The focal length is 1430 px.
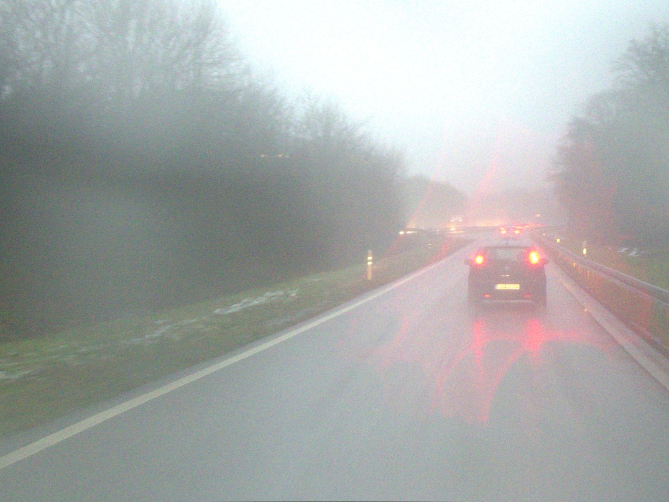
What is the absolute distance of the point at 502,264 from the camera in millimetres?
29675

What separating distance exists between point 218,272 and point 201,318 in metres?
20.1

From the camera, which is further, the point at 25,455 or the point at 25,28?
the point at 25,28

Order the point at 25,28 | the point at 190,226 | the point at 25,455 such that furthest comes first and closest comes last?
1. the point at 190,226
2. the point at 25,28
3. the point at 25,455

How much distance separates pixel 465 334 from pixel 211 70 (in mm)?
18394

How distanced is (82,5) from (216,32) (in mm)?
10732

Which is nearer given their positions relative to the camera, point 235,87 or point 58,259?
point 58,259

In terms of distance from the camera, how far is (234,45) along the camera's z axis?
45503 millimetres

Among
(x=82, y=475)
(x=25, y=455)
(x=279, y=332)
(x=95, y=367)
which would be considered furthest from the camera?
(x=279, y=332)

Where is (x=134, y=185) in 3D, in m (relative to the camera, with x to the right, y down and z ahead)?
(-5.33, -1.74, 38.01)

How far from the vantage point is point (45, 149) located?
3083 cm

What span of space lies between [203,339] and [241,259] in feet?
84.8

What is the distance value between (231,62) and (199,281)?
22.9 feet

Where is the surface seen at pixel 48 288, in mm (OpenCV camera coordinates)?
(-6564, 866, 32835)

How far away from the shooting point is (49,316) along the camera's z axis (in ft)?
99.3

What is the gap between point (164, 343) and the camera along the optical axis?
2304 cm

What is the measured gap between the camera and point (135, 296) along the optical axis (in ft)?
120

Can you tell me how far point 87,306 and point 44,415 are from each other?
1963 cm

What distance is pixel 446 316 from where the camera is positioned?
29.7m

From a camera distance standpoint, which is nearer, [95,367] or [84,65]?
[95,367]

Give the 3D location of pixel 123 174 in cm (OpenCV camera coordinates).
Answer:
(-559, -202, 3801)

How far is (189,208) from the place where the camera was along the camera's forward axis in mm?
45487

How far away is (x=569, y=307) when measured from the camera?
2936 centimetres
